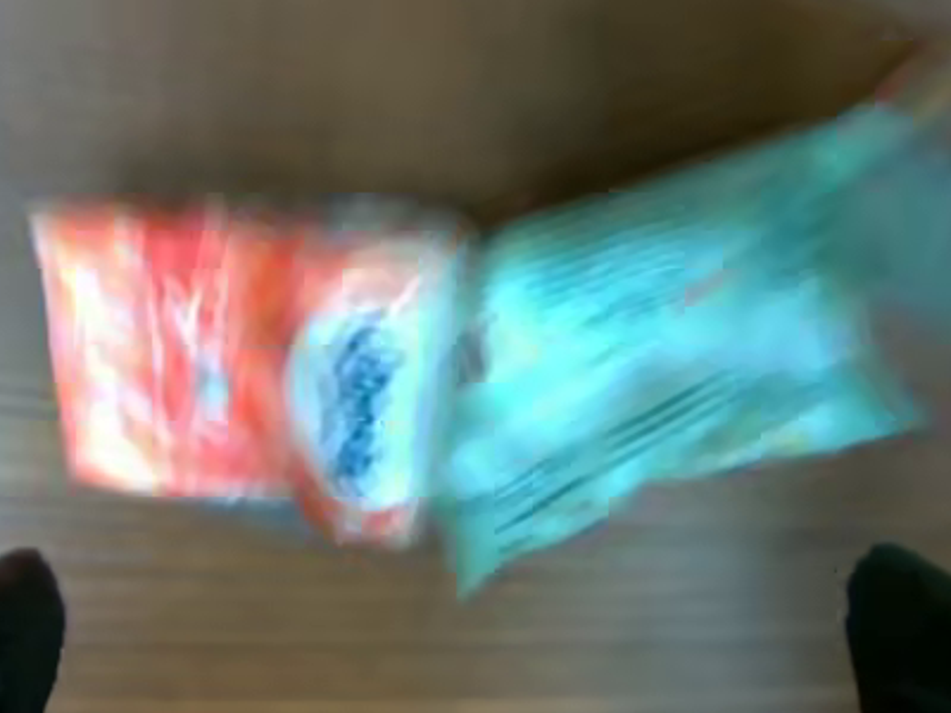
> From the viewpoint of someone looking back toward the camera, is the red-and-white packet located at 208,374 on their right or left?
right
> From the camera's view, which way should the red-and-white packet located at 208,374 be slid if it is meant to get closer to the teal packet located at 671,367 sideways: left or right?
right
